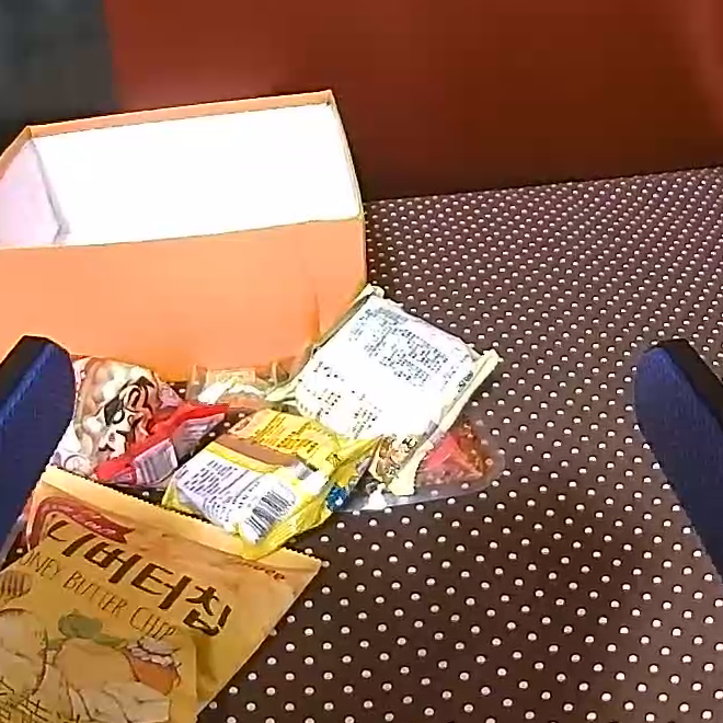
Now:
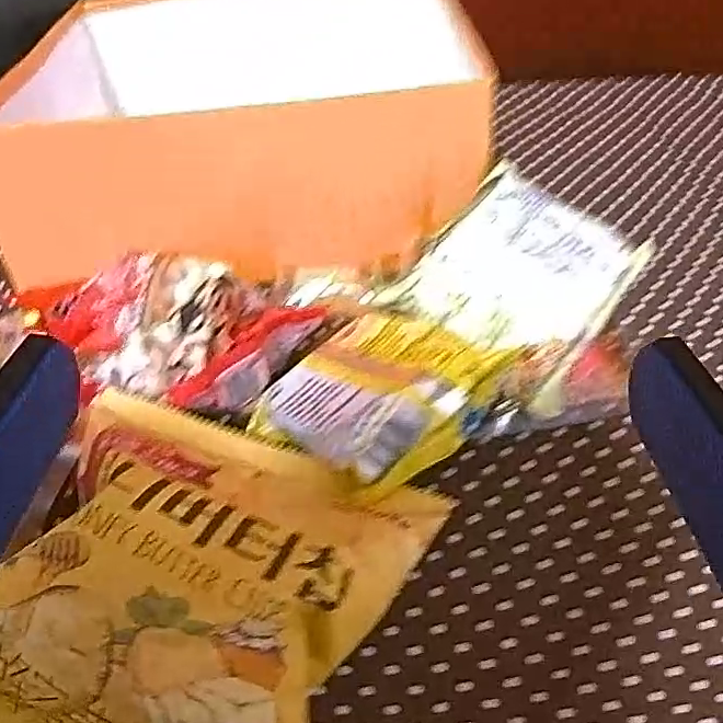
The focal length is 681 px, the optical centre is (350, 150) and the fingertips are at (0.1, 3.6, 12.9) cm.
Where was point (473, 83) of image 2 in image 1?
[349, 219]
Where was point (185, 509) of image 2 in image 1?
[103, 556]
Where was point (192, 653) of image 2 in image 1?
[106, 661]
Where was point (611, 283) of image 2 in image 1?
[457, 386]
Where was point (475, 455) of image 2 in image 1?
[344, 525]
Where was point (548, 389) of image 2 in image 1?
[404, 473]
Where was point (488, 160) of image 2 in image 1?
[362, 281]
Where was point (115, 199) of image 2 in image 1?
[57, 312]
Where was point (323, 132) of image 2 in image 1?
[223, 260]
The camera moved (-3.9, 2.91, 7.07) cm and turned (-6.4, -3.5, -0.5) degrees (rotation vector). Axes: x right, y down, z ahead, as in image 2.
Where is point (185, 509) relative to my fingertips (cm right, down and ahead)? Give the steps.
Same point in image 1: (103, 556)
Lens distortion: too large to triangulate
Estimated depth: about 20.8 cm
Right of the camera: about -5.7 cm
Down from the camera: about 12.5 cm
From the fingertips = (right, down, depth) - fingertips = (-5.7, 12.5, 20.8) - (0.1, 3.6, 12.9) = (-5.8, 8.9, 7.9) cm
Is that point where the fingertips would close? no
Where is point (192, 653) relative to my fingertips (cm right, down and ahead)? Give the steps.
Same point in image 1: (106, 661)
Lens distortion: too large to triangulate
Estimated depth: about 15.9 cm
Right of the camera: about -4.8 cm
Down from the camera: about 15.1 cm
From the fingertips = (right, down, depth) - fingertips = (-4.8, 15.1, 15.9) - (0.1, 3.6, 12.9) = (-4.9, 11.5, 3.0) cm
Is that point where the fingertips would close? no
